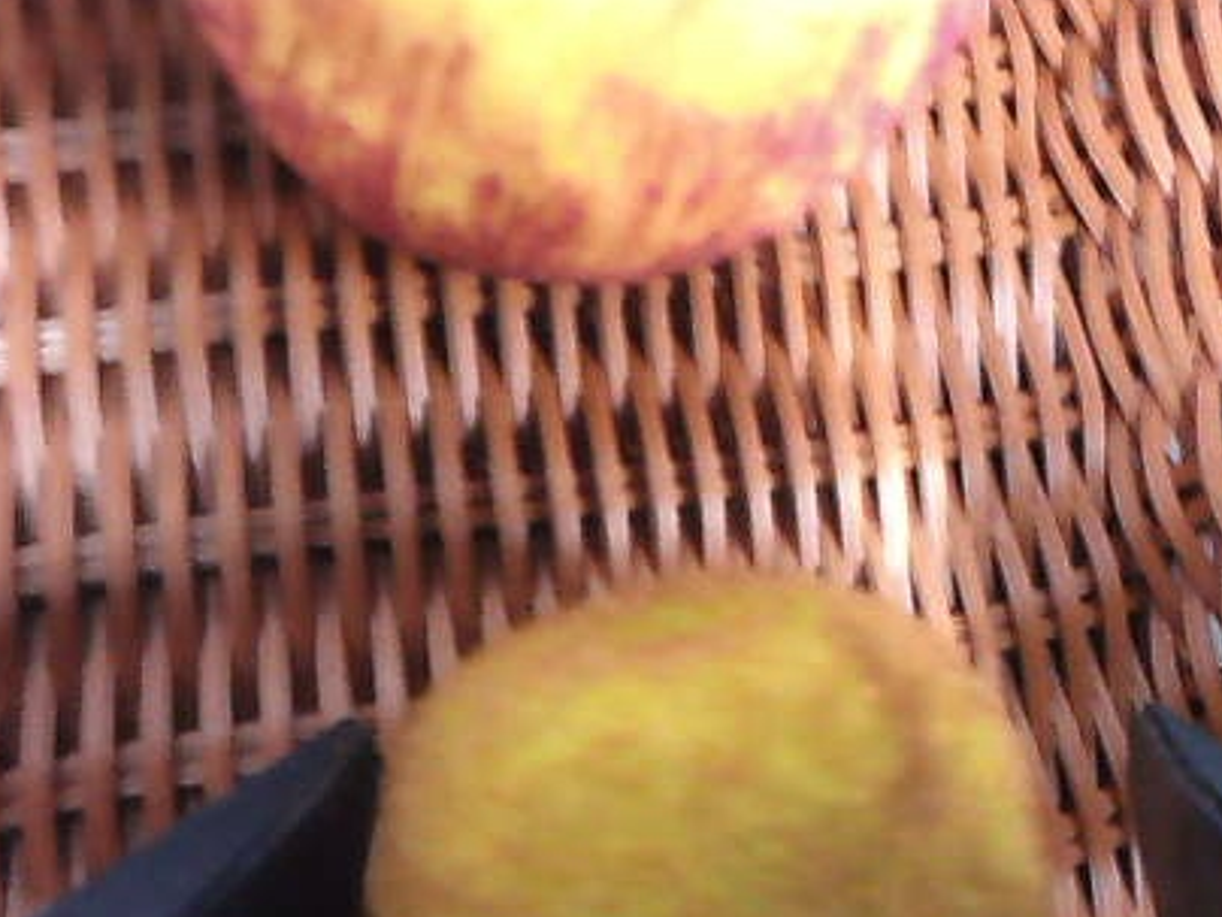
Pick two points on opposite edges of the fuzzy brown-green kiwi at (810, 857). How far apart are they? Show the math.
Real size ≈ 4.9 cm
Edge pixels: (370, 857), (1054, 857)
Size in the image = 1054 − 370 = 684 px
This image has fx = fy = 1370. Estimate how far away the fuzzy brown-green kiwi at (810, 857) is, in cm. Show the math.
Depth = focal length × real size ÷ size in the image = 1370 × 4.9 ÷ 684 = 9.8 cm
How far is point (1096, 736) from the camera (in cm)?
15.3
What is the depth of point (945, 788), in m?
0.10
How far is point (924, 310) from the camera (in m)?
0.16
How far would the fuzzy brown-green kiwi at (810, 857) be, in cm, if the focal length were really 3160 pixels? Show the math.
Depth = focal length × real size ÷ size in the image = 3160 × 4.9 ÷ 684 = 22.6 cm
